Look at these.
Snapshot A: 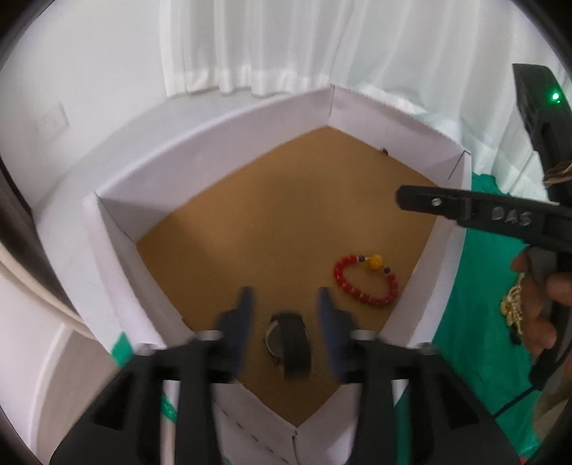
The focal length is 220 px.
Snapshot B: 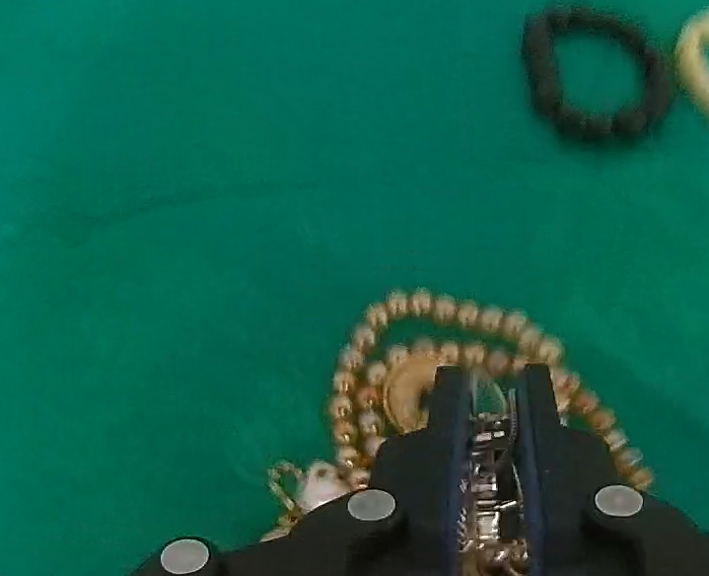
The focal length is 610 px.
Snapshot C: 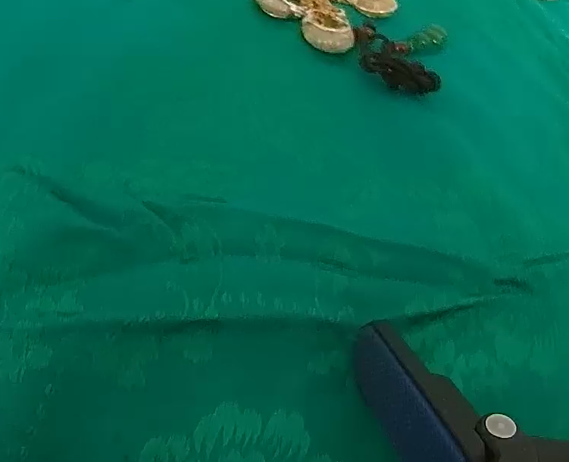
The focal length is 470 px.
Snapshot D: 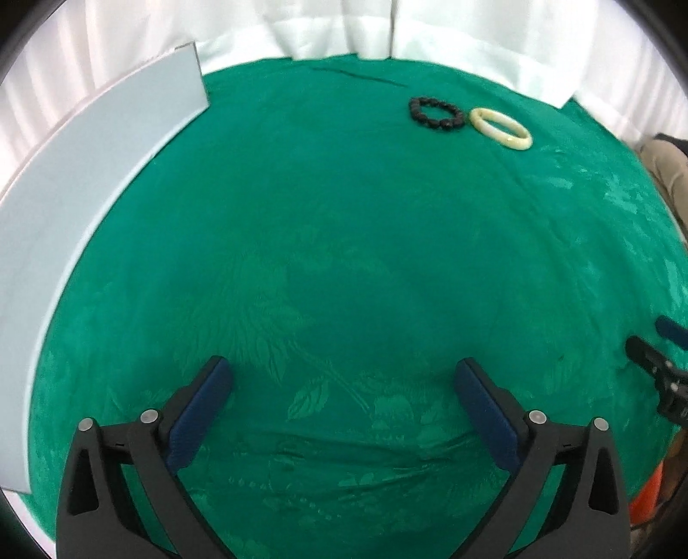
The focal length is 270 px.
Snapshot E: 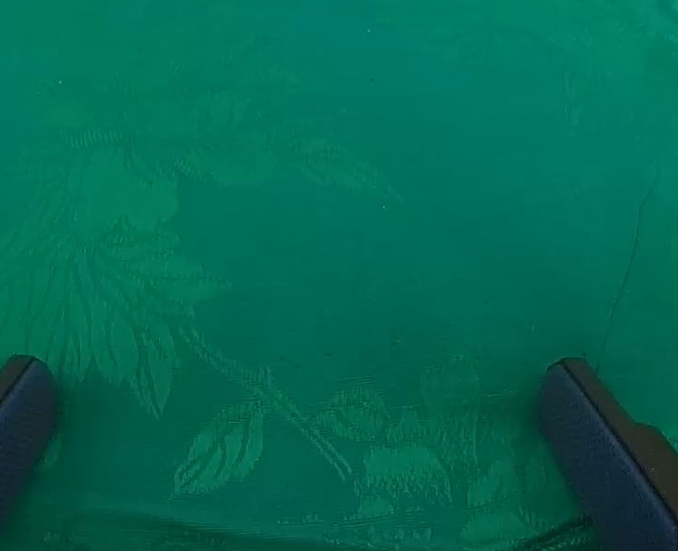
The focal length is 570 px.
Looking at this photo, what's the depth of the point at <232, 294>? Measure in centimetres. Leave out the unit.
11.9

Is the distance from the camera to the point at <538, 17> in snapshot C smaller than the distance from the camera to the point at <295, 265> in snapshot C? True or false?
False

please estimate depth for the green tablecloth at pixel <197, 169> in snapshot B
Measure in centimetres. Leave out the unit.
20.4

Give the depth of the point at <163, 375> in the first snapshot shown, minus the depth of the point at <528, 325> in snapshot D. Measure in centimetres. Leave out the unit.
-5.0

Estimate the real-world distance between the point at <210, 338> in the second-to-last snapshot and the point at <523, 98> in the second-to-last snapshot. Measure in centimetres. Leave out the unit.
60.7

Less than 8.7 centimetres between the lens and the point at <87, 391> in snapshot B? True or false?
False

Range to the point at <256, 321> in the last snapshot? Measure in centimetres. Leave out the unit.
11.7

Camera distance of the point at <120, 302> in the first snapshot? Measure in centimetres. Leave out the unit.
10.8

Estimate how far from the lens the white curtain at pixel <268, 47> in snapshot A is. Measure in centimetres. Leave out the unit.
45.9

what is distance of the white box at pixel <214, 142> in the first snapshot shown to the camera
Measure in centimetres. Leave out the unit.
26.4

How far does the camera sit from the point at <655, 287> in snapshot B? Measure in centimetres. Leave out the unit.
17.9

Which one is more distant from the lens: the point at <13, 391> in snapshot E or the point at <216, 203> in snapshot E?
point at <216, 203> in snapshot E

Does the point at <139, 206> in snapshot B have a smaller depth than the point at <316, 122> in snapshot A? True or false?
True

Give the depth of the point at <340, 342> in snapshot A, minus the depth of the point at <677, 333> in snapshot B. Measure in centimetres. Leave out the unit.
-9.5

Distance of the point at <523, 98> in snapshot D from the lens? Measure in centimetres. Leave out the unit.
32.6

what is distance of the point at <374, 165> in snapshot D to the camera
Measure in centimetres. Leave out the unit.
17.7

